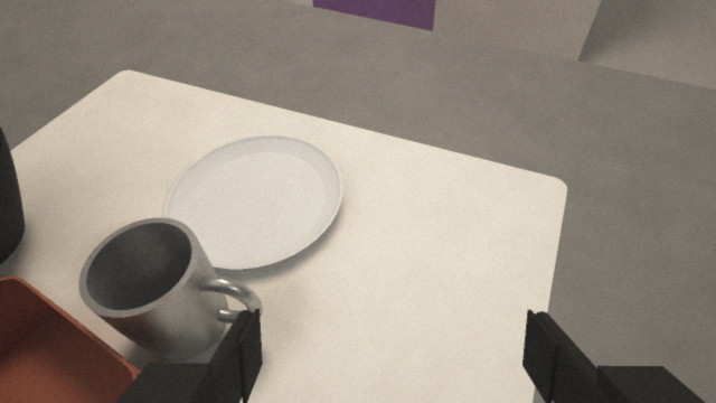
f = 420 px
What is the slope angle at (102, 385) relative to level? approx. 0°
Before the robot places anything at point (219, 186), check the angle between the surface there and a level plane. approx. 0°
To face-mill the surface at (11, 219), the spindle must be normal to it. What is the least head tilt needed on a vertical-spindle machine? approx. 65°
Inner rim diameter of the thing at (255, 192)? approx. 6 inches
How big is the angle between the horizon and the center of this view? approx. 50°
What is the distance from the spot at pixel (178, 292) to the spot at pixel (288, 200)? approx. 6 inches
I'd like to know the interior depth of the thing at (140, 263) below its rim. approx. 3 inches
